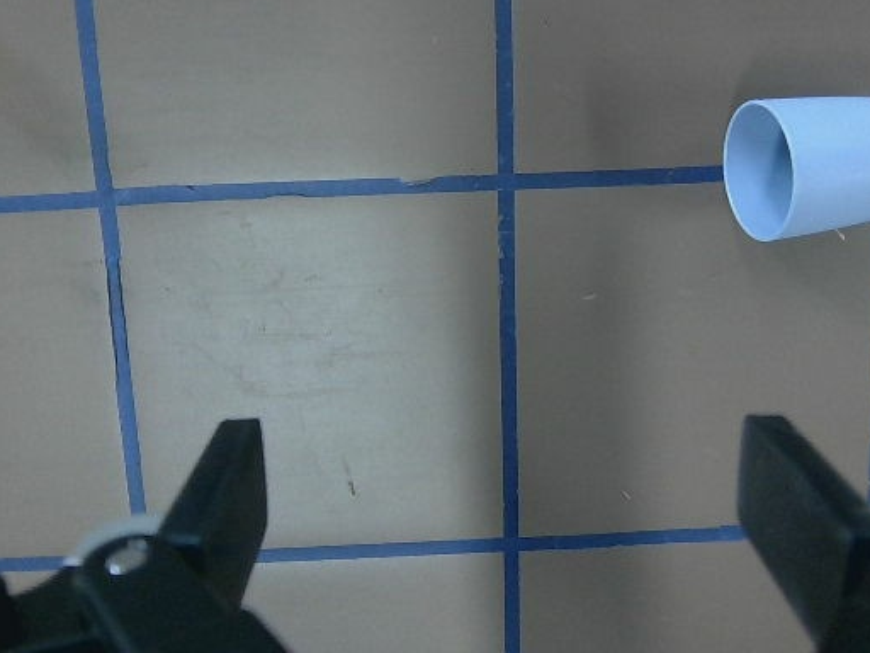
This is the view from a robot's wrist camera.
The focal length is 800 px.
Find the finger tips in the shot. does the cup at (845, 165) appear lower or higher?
The cup at (845, 165) is higher in the shot.
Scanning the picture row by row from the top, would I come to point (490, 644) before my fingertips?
No.
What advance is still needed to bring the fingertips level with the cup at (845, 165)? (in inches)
10.4 inches from the fingertips.
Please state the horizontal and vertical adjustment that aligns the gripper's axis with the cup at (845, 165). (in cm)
You'd move 18.9 centimeters right and 2.5 centimeters up.
